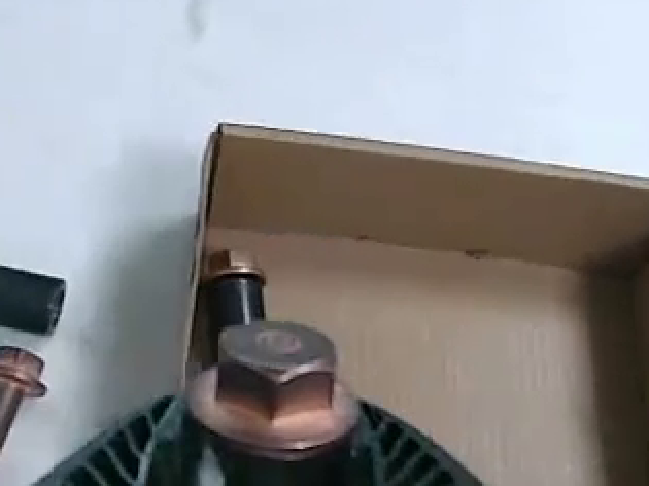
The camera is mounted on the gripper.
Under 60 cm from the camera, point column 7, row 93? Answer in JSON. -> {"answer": true}
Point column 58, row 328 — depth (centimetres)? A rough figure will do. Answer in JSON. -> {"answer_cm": 28}
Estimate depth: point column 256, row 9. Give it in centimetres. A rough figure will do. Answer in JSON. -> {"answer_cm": 36}
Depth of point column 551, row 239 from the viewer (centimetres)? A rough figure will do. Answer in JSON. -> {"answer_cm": 31}
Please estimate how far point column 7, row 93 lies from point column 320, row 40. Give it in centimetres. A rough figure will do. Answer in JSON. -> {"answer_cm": 12}
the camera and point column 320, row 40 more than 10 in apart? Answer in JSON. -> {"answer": true}
